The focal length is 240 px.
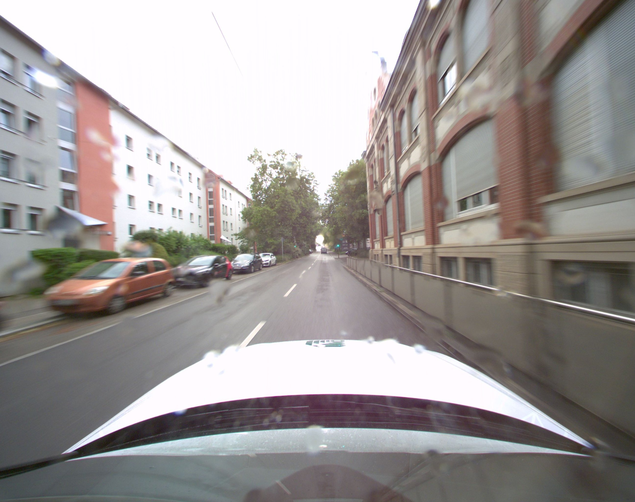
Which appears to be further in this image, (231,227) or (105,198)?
(231,227)

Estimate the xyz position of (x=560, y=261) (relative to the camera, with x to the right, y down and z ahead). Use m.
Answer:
(4.63, 0.22, 4.61)

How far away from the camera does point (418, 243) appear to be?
37.6 feet

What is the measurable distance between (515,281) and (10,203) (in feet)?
72.6

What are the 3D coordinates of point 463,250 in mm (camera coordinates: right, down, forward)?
(4451, 15, 7449)

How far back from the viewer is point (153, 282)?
8042mm

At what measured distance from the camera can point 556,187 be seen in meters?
4.75

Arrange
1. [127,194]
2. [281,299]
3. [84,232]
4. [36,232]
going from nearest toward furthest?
[281,299] → [36,232] → [84,232] → [127,194]

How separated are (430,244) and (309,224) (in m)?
55.8

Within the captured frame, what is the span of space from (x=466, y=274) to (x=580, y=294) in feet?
10.7

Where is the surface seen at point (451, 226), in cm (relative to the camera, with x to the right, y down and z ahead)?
(461, -81, 846)

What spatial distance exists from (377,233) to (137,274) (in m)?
17.4

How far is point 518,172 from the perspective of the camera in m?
5.23

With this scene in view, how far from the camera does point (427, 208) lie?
981 centimetres

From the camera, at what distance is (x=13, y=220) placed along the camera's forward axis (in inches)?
576

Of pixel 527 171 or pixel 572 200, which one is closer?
pixel 572 200

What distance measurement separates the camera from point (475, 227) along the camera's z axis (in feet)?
23.3

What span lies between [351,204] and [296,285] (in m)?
18.6

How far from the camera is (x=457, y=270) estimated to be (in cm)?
822

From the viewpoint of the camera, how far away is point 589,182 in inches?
165

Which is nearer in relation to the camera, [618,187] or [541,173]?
[618,187]

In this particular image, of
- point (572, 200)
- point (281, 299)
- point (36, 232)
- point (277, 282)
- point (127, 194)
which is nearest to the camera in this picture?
point (572, 200)

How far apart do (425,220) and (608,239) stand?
21.3 ft
